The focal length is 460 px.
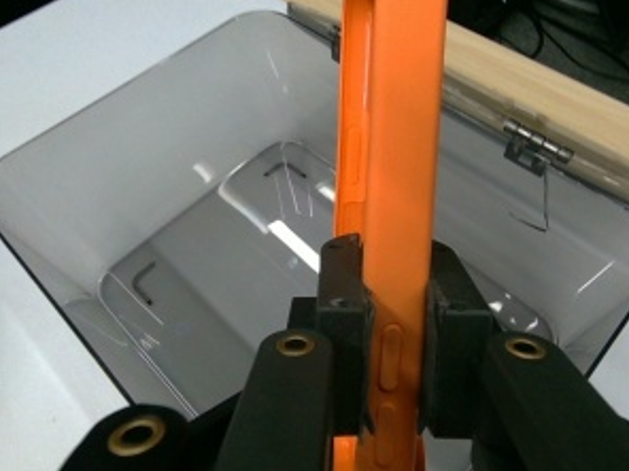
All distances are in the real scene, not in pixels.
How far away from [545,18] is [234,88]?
5.177ft

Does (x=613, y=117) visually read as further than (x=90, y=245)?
Yes

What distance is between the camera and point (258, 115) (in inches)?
11.99

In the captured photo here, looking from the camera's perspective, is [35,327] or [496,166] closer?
[496,166]

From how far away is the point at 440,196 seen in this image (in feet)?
0.969

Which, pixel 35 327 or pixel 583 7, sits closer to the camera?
pixel 35 327

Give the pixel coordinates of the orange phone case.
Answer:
[394,164]

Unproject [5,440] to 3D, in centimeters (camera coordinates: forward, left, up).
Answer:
(24.1, 15.7, -10.4)

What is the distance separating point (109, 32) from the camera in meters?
0.421

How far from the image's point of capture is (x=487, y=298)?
255 mm

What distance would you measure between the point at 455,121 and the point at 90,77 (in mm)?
316

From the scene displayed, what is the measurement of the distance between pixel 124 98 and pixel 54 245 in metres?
0.084

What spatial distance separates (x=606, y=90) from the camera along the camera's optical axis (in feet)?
4.233

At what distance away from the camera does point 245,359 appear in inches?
9.81

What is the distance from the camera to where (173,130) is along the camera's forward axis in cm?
26.4

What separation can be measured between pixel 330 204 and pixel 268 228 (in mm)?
42

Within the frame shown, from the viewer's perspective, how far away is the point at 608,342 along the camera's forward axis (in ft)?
0.462

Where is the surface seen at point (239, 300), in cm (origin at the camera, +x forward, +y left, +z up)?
(26.8, 4.3, -3.7)
